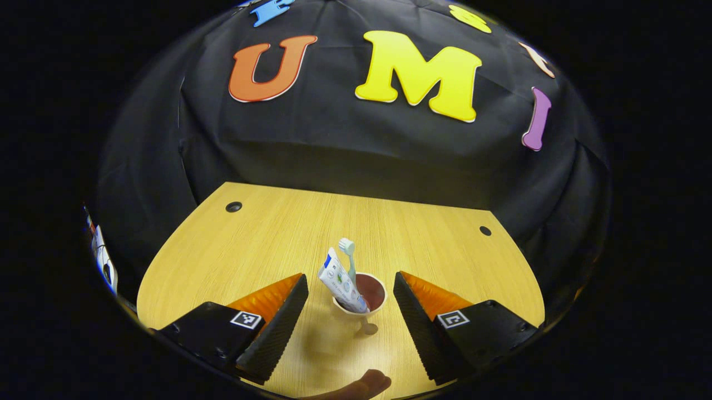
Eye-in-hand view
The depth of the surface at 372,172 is 20.8 in.
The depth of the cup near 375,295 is 9.1 in.
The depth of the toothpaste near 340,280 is 7.4 in.
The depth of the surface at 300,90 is 15.1 in.
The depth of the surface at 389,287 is 12.3 in.
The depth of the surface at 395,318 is 10.0 in.
